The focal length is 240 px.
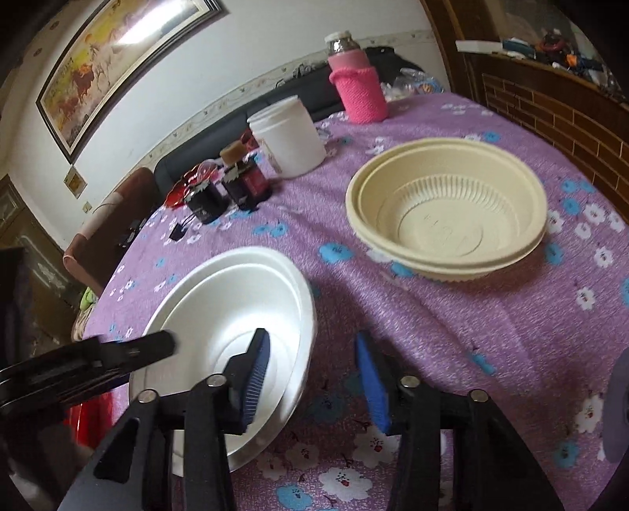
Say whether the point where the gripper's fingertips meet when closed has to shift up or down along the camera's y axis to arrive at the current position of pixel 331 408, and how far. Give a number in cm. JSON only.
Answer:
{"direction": "down", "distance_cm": 4.2}

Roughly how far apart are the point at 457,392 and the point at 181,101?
1.89m

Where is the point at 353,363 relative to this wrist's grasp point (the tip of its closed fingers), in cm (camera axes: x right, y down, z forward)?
(2.4, 1.9, 0.6)

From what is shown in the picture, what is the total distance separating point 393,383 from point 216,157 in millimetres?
1525

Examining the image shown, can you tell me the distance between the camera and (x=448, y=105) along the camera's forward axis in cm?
30.8

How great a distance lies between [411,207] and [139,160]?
2.09m

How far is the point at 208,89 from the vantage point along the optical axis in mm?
1135

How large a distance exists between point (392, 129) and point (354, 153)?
0.09 meters

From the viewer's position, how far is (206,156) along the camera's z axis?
126.4 centimetres

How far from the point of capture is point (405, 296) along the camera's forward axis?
0.15 m

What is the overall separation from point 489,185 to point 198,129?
5.798 feet

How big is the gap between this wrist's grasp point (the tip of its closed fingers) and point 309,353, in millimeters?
36

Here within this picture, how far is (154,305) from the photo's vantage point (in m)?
0.28

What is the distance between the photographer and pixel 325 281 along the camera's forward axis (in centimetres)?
18.1

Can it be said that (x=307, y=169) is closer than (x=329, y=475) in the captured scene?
No

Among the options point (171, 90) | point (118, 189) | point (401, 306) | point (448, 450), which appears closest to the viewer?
point (448, 450)

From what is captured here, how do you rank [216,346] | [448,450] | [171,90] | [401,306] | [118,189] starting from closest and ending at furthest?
[448,450] → [401,306] → [216,346] → [171,90] → [118,189]

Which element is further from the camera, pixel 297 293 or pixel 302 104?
pixel 302 104

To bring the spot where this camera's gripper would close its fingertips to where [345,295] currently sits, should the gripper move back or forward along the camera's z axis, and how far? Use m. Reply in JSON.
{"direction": "forward", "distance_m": 0.036}

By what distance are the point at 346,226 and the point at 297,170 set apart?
0.16 meters

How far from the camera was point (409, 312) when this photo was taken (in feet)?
0.45

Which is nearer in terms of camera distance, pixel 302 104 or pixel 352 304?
pixel 352 304

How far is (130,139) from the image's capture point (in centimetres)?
127.4

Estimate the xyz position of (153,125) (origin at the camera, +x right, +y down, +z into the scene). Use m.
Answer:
(-1.156, -1.067, 1.247)

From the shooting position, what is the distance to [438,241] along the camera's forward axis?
16.3 centimetres

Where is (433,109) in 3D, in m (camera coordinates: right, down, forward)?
(0.217, -0.287, 0.317)

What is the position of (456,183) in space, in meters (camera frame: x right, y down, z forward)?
(0.128, -0.077, 0.174)
